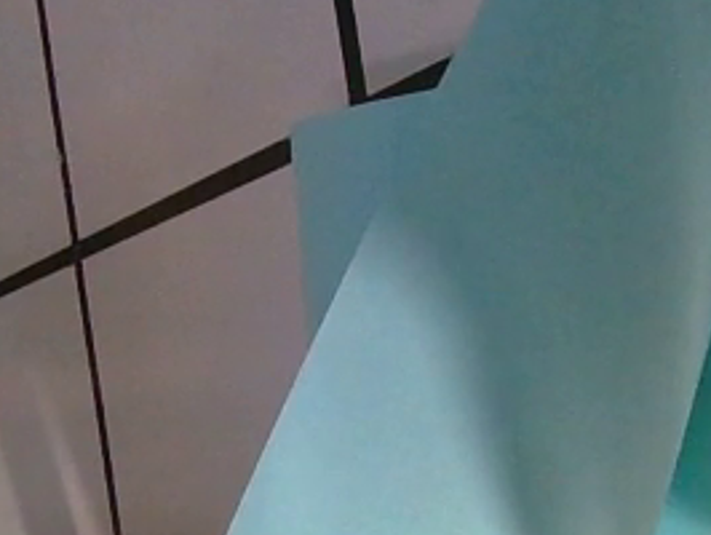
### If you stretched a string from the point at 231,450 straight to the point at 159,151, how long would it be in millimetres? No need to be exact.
55

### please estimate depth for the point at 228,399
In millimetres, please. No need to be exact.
176

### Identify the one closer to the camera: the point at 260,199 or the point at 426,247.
point at 426,247

